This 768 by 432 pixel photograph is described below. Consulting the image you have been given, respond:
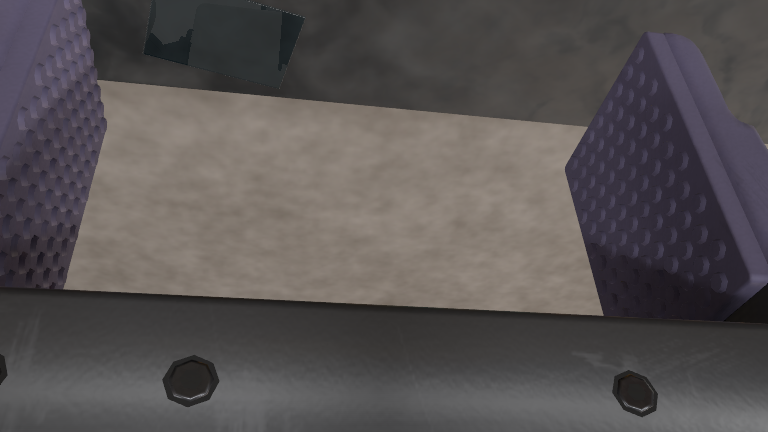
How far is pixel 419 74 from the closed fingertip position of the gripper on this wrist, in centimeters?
40.2

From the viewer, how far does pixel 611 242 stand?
12.8 centimetres

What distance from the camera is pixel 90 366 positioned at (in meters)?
0.061

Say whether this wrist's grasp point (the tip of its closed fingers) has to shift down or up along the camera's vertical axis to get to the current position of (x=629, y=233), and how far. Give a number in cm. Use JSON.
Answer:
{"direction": "down", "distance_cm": 2.8}

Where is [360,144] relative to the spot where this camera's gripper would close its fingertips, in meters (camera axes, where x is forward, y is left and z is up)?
(1.759, 0.060, 0.170)

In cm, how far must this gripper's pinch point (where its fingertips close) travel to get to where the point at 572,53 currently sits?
42.0

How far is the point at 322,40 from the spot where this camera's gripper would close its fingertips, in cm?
37.8

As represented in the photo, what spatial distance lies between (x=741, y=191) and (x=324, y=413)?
7.1 centimetres

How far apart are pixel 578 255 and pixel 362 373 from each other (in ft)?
7.929

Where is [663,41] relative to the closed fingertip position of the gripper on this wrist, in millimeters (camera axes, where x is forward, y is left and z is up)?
(-8, -53, 5)

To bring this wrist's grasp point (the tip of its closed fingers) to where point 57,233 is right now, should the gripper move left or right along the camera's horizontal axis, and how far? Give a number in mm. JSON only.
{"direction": "left", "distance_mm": 47}

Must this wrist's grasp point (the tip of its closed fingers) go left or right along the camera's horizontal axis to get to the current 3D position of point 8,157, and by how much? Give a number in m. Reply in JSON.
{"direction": "left", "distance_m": 0.041}

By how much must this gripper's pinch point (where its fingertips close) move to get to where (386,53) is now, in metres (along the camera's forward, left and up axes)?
(0.375, -0.006, 0.093)

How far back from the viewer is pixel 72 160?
113 millimetres

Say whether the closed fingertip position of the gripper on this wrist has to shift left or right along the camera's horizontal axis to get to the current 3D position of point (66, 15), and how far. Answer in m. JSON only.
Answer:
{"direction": "left", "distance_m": 0.044}

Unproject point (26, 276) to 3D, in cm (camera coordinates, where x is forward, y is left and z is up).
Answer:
(9.5, 4.9, -0.8)

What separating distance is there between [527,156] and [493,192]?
0.575 ft

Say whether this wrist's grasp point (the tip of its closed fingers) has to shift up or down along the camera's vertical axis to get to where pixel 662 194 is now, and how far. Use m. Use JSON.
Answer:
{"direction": "down", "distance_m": 0.022}

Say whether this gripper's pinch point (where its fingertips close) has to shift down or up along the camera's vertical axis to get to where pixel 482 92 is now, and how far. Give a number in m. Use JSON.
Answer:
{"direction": "up", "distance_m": 0.071}

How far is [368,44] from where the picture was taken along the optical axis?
496mm
